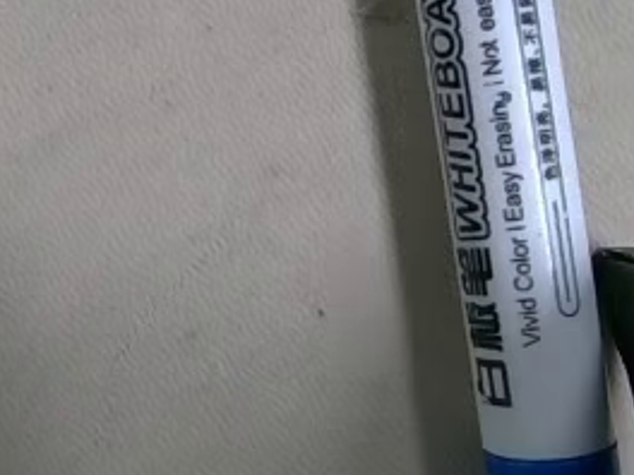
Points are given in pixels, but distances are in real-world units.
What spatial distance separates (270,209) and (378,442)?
0.096 ft

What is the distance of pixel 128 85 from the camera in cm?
10.5

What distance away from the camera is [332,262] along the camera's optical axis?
4.31 inches

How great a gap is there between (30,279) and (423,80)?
5.0cm

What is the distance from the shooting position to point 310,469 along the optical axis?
0.110m

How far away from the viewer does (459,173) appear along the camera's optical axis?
10.1 centimetres

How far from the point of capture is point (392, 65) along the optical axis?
11.0 centimetres

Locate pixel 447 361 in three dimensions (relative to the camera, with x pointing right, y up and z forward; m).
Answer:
(0.015, -0.014, 0.113)

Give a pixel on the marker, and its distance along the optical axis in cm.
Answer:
(493,154), 9.9 cm

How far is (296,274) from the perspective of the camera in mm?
109

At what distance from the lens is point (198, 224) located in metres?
0.107

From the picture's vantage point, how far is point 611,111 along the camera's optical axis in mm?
111

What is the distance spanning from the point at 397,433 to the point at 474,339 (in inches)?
0.75

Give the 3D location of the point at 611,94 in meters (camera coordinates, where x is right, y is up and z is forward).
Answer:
(0.032, 0.016, 0.111)

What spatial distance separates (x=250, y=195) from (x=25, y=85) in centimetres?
2.9
